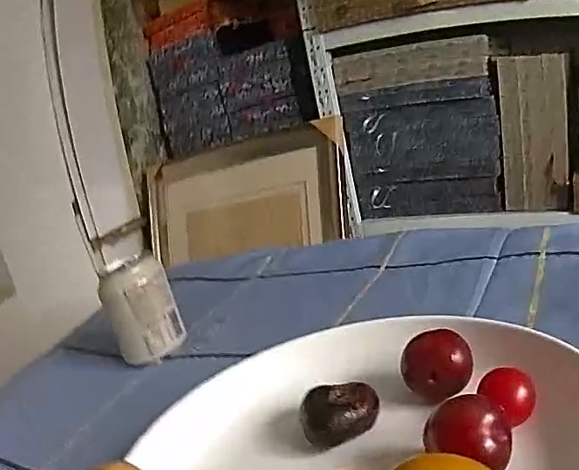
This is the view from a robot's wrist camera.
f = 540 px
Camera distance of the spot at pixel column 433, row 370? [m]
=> It's roughly 0.27 metres from the lens.
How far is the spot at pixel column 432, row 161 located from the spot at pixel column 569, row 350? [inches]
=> 44 inches or so.
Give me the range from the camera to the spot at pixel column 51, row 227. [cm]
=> The spot at pixel column 51, row 227 sits about 143 centimetres away.
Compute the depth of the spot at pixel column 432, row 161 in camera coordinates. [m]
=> That's 1.30 metres.
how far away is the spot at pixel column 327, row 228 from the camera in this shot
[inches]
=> Roughly 53 inches.
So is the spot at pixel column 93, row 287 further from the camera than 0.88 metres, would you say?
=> yep
